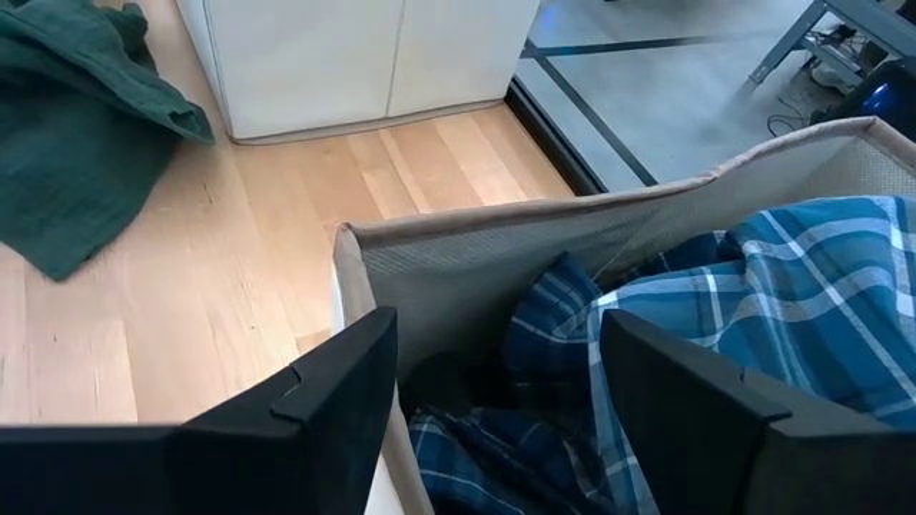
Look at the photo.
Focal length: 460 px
How far are the gripper fingertips from the dark green garment seen at 96,120? Use centimeters.
Answer:
39.3 cm.
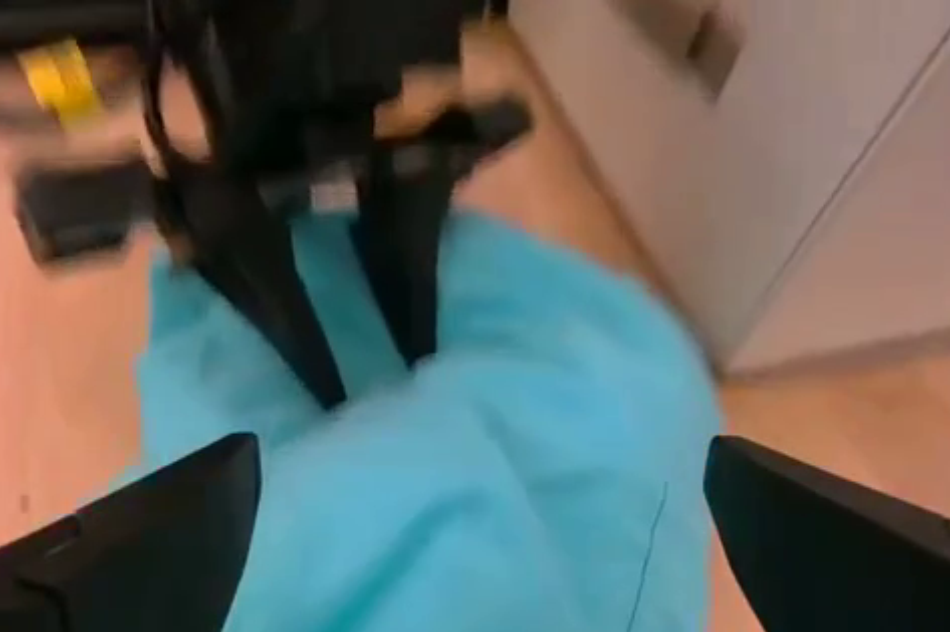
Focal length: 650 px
How far are the gripper fingertips from the teal garment seen at 472,590? Use centimeters.
Answer:
8.0 cm.
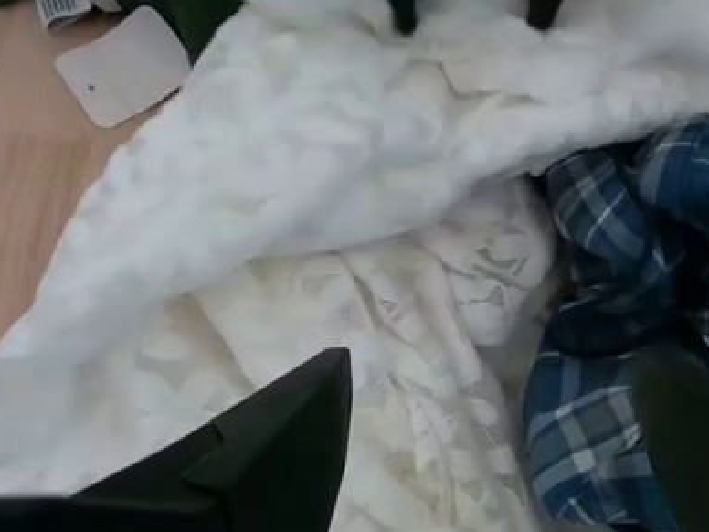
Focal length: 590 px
How far are the gripper fingertips from the white tag seen at 123,72? Use centimeters.
Answer:
23.0 cm.
